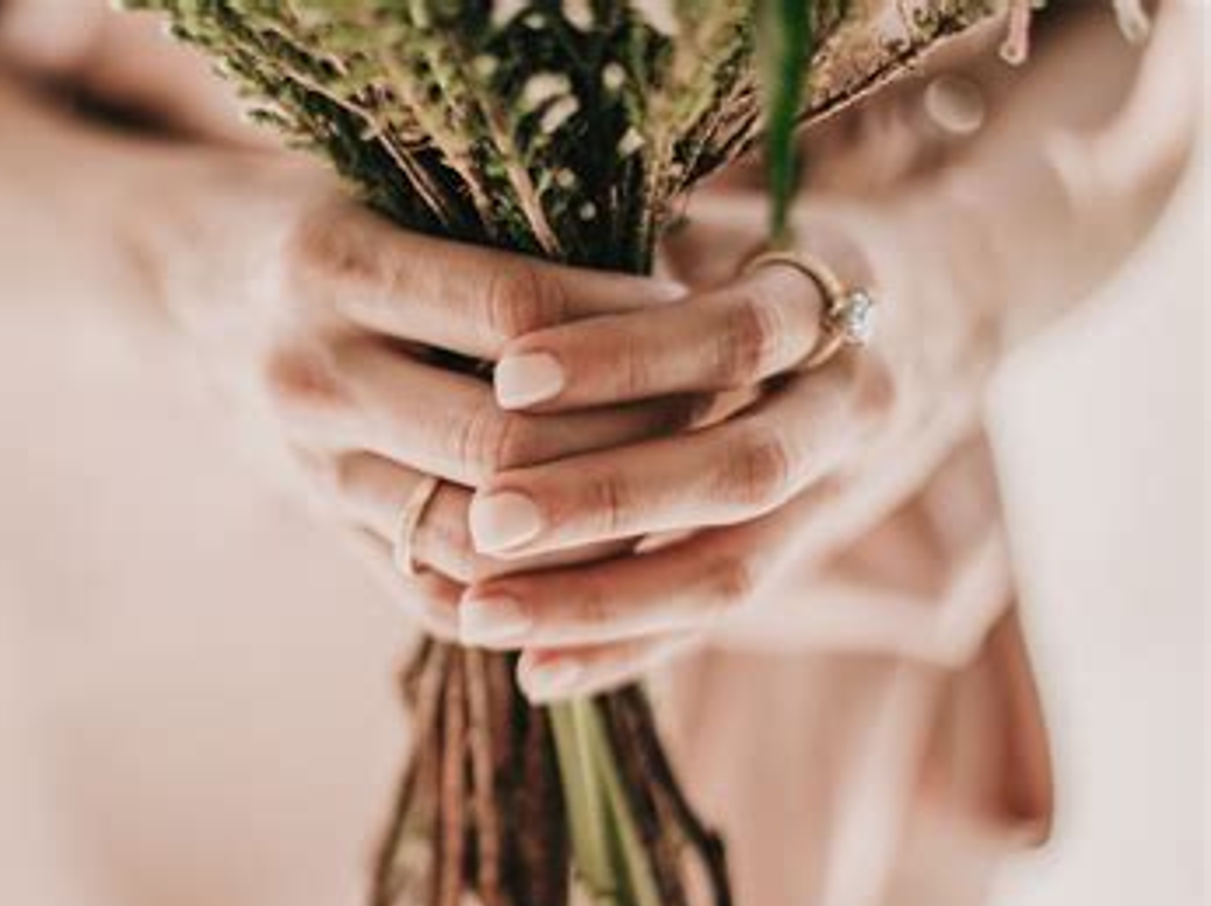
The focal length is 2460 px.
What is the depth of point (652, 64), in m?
0.37
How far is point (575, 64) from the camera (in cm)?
37.9
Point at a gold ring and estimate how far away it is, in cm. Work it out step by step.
Location: (838, 302)
Endpoints: (771, 250), (862, 344)
Size in the image = sqrt((862 - 771)**2 + (344 - 250)**2) = 131 px
Actual size ~ 2.3 cm
Depth = focal length * actual size / size in the image = 2460 * 2.3 / 131 = 43.2 cm
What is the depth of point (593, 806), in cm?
46.6
